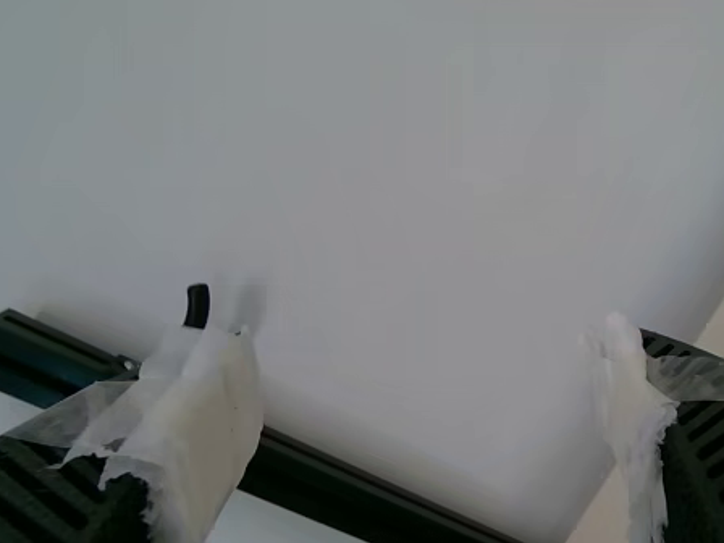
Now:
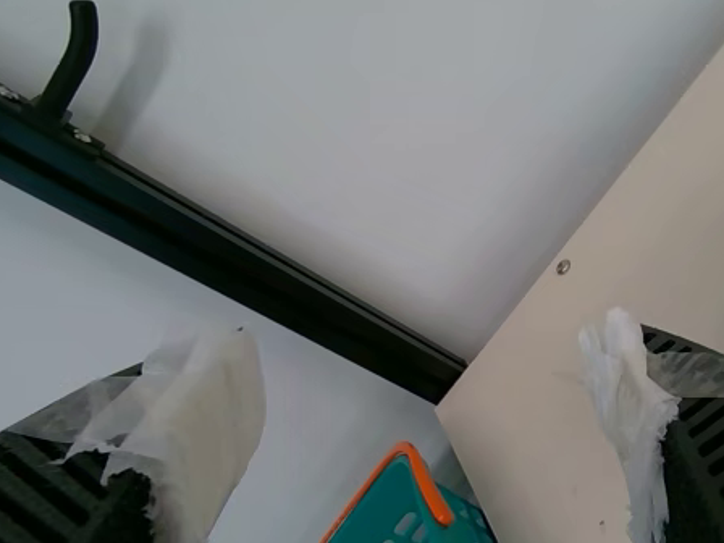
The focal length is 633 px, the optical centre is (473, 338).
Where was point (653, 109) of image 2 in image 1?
[699, 299]
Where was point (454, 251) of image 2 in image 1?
[525, 448]
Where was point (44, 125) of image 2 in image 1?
hidden
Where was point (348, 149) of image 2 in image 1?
[421, 370]
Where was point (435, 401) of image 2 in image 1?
out of view
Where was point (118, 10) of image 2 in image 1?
[223, 282]
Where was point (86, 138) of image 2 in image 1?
hidden
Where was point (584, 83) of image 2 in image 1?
[631, 285]
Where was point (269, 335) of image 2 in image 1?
out of view
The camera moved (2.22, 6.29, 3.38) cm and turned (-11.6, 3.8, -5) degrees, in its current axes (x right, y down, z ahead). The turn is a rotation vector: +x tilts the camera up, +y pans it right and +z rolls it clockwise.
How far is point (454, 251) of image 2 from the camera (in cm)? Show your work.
In image 1: (525, 448)
Lens distortion: small
With the camera's turn undone = (525, 448) rotated by (11.6, -3.8, 5) degrees = (478, 321)
Disparity in y = 321 - 251 = 70 px
Pixels from centre = 321 - 338 = -17 px
Depth = (focal length * move down - pixels from centre * move ahead) / disparity = (633 * 6.29 - (-17) * 3.38) / 70 = (3981.57 - (-57.46)) / 70 = 4039.03 / 70 = 57.7 cm
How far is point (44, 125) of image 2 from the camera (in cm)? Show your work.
In image 1: hidden, so can't triangulate
Estimated depth ≈ 40.0 cm
